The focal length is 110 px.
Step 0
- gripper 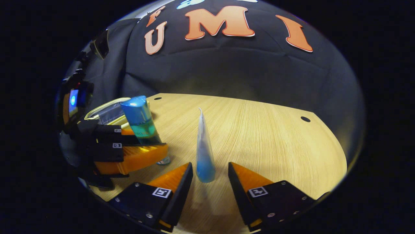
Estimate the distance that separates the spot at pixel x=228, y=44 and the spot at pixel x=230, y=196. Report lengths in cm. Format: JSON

{"estimate_cm": 58.0}

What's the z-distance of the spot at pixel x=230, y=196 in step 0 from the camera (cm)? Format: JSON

{"estimate_cm": 11.9}

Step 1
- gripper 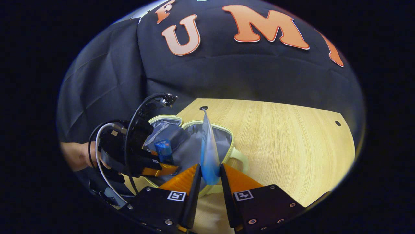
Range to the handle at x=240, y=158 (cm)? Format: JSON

{"estimate_cm": 27.4}

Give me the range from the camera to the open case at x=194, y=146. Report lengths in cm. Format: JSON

{"estimate_cm": 35.9}

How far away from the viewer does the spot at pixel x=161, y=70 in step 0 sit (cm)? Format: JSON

{"estimate_cm": 55.9}

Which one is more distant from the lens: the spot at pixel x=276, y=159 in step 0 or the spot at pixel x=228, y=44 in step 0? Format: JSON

{"estimate": "spot at pixel x=228, y=44 in step 0"}

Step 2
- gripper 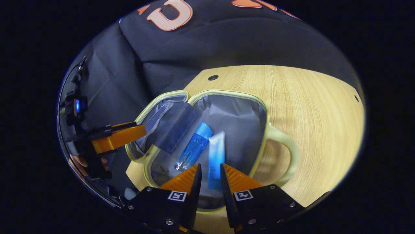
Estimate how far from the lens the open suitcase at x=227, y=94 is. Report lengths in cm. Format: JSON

{"estimate_cm": 25.6}

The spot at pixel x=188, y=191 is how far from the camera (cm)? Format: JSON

{"estimate_cm": 7.5}

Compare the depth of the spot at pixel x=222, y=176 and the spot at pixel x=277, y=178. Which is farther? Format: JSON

{"estimate": "spot at pixel x=277, y=178"}

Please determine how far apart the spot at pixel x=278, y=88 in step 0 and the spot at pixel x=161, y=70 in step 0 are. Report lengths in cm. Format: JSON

{"estimate_cm": 69.4}

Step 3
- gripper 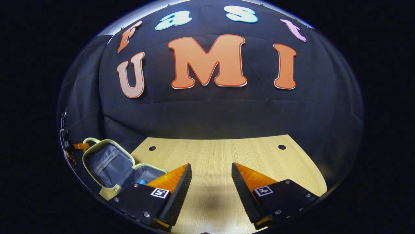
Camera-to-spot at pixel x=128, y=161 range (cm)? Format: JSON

{"estimate_cm": 38.3}

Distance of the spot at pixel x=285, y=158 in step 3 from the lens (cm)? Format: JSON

{"estimate_cm": 43.0}

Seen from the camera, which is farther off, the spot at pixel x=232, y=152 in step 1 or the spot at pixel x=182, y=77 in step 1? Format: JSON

{"estimate": "spot at pixel x=182, y=77 in step 1"}

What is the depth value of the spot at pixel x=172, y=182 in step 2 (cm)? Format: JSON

{"estimate_cm": 9.1}

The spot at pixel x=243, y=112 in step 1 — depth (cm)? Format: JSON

{"estimate_cm": 48.9}

